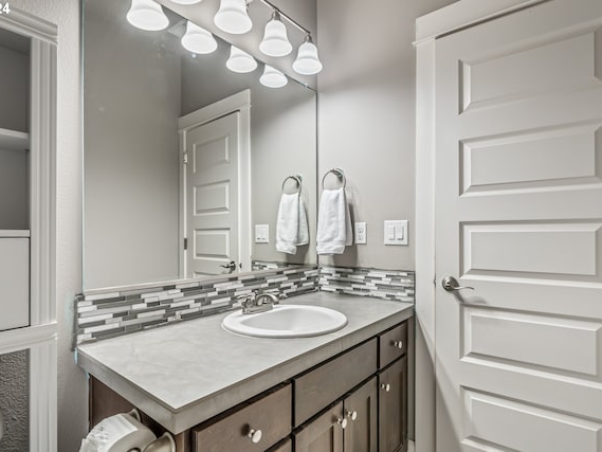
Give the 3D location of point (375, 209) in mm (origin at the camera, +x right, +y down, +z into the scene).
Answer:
(385, -88, 1826)

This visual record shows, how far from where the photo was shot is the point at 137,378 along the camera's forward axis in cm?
87

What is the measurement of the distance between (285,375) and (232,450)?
220mm

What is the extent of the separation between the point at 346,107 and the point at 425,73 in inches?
18.1

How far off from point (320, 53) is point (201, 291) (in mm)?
1517

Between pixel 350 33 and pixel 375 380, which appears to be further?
pixel 350 33

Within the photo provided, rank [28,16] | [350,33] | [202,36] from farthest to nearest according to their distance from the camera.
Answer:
[350,33]
[202,36]
[28,16]

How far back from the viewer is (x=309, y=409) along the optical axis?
107 centimetres

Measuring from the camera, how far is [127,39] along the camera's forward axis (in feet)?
4.12

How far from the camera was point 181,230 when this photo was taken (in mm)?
1413

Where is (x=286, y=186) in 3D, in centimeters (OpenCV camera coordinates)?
(-8, -21, 192)

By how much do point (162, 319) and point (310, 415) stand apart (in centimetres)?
63

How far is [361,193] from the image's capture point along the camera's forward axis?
1.87m

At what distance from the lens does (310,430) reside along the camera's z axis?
3.50 ft

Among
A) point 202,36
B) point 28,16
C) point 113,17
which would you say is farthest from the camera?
point 202,36

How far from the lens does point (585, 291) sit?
1265 mm

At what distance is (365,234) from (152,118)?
114 cm

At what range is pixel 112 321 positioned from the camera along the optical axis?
3.80 feet

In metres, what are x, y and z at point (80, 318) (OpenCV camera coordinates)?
(-0.68, 0.29, 1.09)

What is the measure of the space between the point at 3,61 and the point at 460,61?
160 cm

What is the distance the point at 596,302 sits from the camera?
1.25m

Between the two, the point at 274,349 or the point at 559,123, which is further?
the point at 559,123
